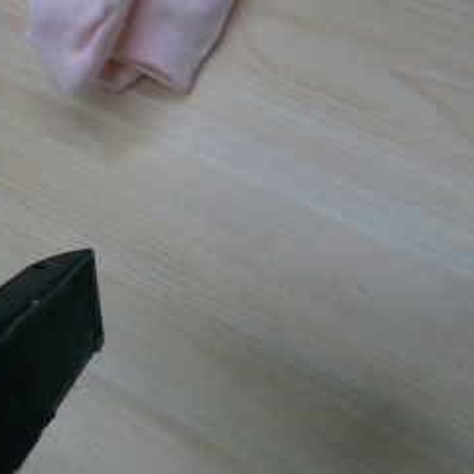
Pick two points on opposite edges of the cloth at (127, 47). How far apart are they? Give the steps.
Actual size ≈ 6.5 cm
Edges: (36, 47), (210, 47)
Size in pixels = 210 - 36 = 174 px
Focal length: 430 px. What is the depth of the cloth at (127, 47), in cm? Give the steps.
Distance = focal length · actual size / size in pixels = 430 · 6.5 / 174 = 16.1 cm
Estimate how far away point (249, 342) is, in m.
0.137
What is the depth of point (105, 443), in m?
0.128
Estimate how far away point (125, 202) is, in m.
0.157
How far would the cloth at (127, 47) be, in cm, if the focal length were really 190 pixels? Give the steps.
Distance = focal length · actual size / size in pixels = 190 · 6.5 / 174 = 7.1 cm
